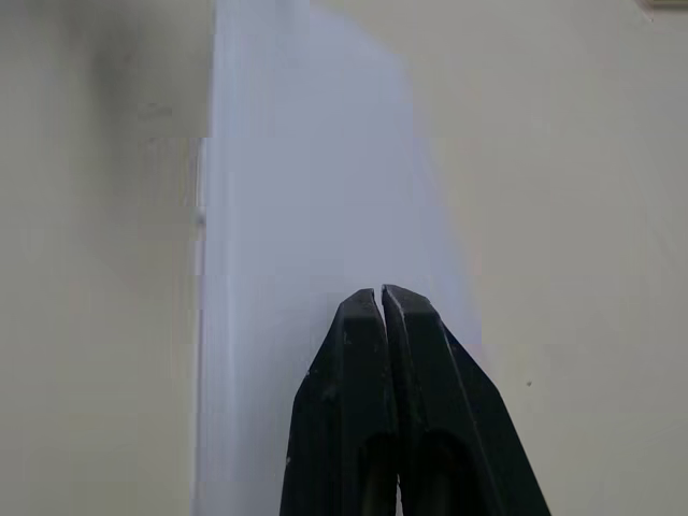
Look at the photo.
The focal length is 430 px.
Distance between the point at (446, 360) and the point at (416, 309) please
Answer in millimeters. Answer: approx. 13mm
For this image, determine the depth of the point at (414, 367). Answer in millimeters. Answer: approx. 65mm
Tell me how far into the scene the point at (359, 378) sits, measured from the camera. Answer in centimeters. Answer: approx. 6.5cm
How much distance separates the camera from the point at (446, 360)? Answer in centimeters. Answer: approx. 6.6cm
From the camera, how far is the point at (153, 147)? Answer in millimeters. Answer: approx. 194mm
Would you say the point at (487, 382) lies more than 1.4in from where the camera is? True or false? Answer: true
